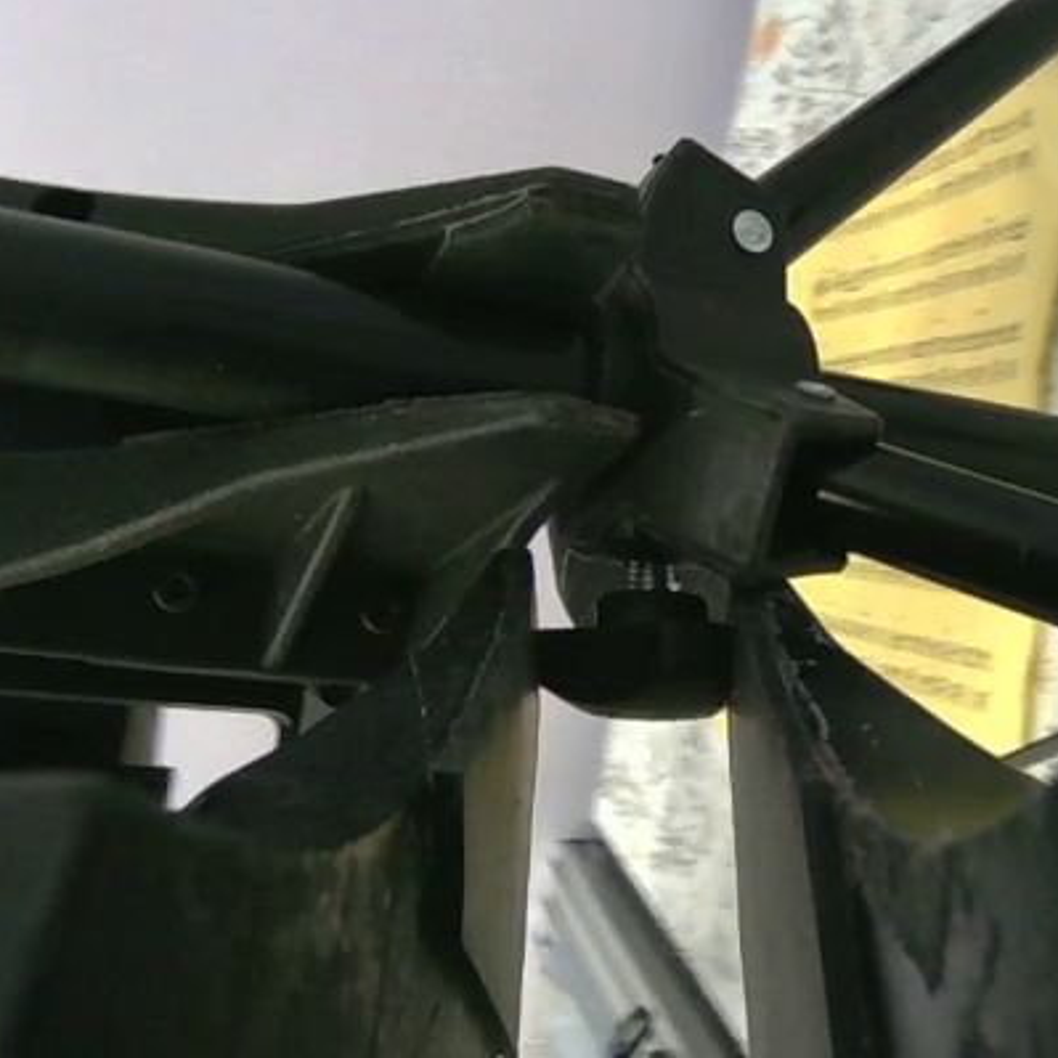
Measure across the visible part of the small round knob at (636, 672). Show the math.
True size ≈ 1.6 cm
Edges: (636, 589), (636, 719)
Size in the image = 719 − 589 = 130 px
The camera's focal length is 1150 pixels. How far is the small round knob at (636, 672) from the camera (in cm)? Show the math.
Depth = focal length × true size / size in the image = 1150 × 1.6 / 130 = 14.2 cm
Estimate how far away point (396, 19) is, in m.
0.69
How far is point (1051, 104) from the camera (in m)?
0.43
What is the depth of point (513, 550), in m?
0.14
